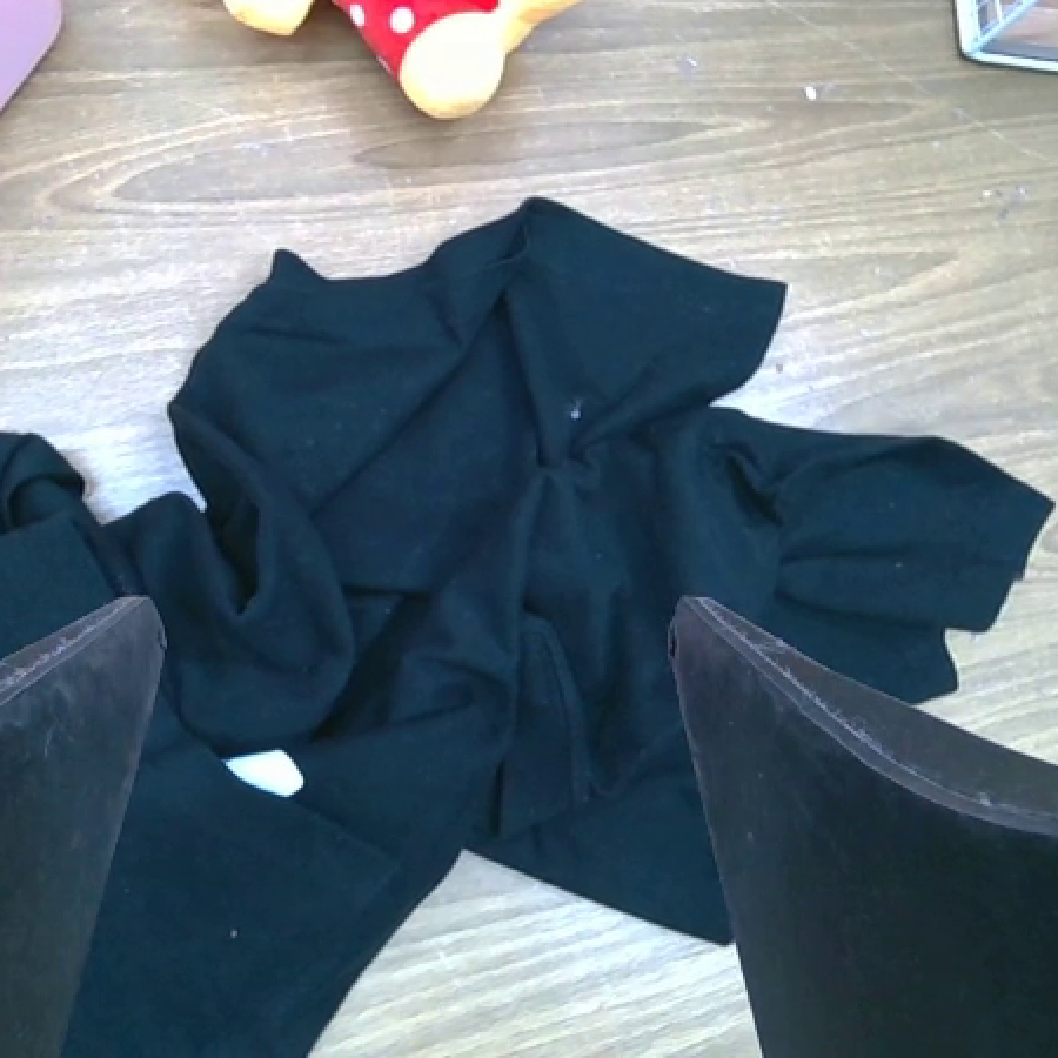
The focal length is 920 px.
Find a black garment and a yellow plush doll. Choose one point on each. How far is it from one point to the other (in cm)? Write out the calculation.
Black garment: at (469, 464), depth ≈ 35.2 cm
Yellow plush doll: at (440, 1), depth ≈ 33.2 cm
Difference across the image ≈ 16.8 cm
Depth difference = 35.2 - 33.2 = 2.0 cm
Distance = √(difference across the image² + depth difference²) = √(16.8² + 2.0²) = 16.9 cm
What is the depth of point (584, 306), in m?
0.375
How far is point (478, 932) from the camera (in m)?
0.340
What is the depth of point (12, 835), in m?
0.101
